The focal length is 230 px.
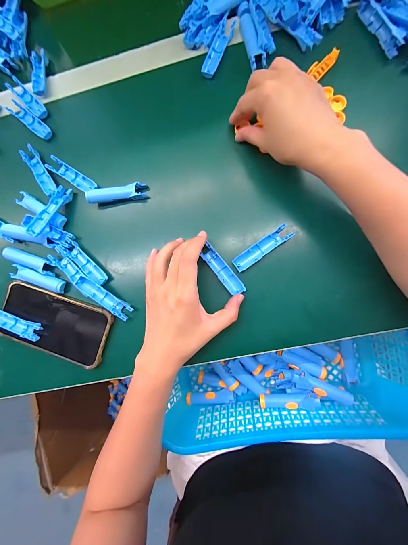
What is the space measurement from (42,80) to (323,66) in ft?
1.263

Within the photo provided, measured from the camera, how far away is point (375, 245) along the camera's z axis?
0.233m

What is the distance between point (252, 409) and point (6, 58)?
0.649 meters

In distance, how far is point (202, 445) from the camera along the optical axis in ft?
1.028

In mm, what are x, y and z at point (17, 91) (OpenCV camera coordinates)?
(-274, -266, 336)

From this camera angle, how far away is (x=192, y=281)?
23.4 cm

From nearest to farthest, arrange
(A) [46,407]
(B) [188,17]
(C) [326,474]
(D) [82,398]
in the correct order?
(C) [326,474], (B) [188,17], (A) [46,407], (D) [82,398]

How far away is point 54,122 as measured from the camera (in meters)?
0.332

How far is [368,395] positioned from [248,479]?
8.19 inches

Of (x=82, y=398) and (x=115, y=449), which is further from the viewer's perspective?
(x=82, y=398)

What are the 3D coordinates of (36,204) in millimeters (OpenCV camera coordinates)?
(-229, -93, 313)

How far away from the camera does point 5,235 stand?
308mm

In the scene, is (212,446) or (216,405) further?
(216,405)

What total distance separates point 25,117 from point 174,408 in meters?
0.490

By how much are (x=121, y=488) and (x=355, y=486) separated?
0.257m

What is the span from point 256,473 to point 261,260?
0.845 ft

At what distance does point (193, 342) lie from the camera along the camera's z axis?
0.801 ft

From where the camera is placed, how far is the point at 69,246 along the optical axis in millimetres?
303

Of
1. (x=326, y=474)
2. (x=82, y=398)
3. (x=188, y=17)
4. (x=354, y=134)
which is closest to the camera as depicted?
(x=354, y=134)

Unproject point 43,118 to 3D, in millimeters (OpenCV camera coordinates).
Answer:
(-230, -221, 328)

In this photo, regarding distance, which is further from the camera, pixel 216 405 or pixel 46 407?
pixel 46 407

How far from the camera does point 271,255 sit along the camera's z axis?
279 mm

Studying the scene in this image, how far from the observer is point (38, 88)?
32.8cm
